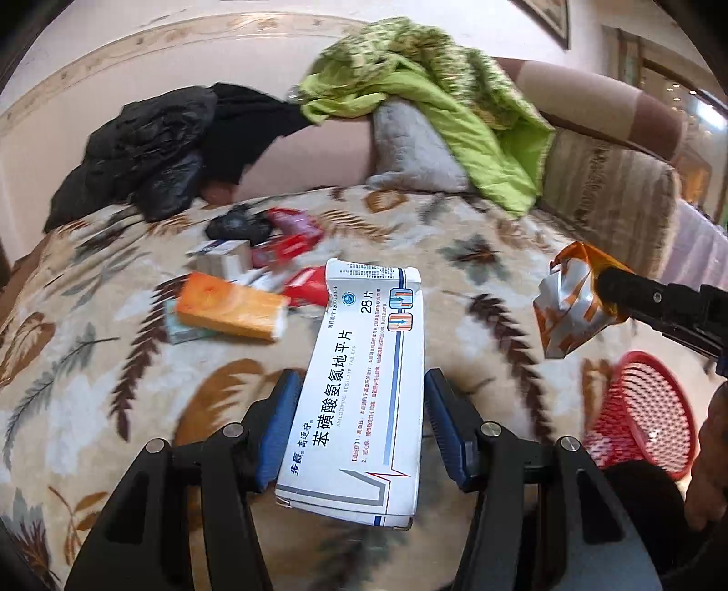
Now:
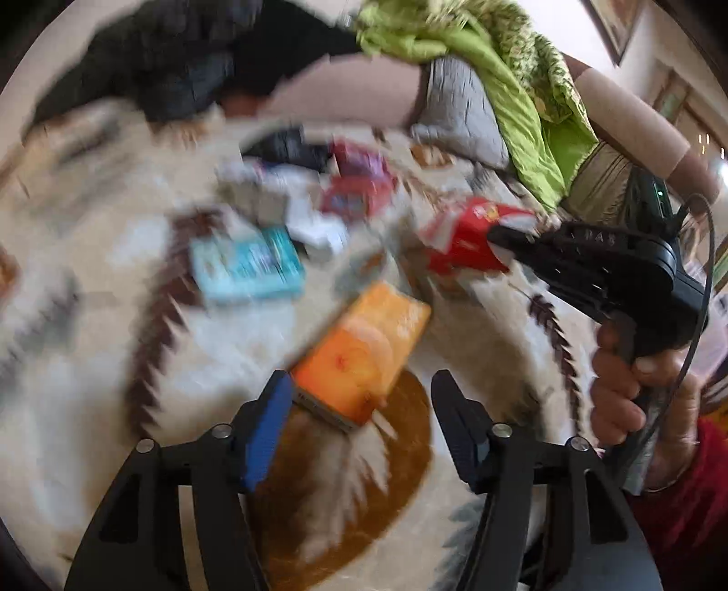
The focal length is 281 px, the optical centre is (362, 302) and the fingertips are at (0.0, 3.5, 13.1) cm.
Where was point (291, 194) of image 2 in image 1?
[225, 258]
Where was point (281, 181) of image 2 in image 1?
[221, 249]
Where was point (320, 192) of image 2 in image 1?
[250, 252]
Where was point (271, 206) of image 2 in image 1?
[217, 269]
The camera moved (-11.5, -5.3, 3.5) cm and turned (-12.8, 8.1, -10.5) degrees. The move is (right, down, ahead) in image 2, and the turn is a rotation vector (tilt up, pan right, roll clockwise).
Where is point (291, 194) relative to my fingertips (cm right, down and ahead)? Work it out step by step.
In image 1: (225, 258)
Lens distortion: too large to triangulate
Estimated depth ≈ 19.7 cm
Right of the camera ≈ -5.4 cm
Down from the camera ≈ -8.2 cm
From the fingertips = (right, down, depth) - fingertips = (-5.4, -8.2, 19.7) - (0.0, 3.5, 13.1) = (-5.4, -11.7, 6.6) cm
Between the fingers? no
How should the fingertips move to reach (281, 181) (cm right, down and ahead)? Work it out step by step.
In image 1: (221, 249)
Lens distortion: too large to triangulate
Estimated depth ≈ 20.2 cm
Right of the camera ≈ -6.4 cm
Down from the camera ≈ -9.7 cm
From the fingertips = (right, down, depth) - fingertips = (-6.4, -9.7, 20.2) - (0.0, 3.5, 13.1) = (-6.4, -13.2, 7.1) cm
Between the fingers? no
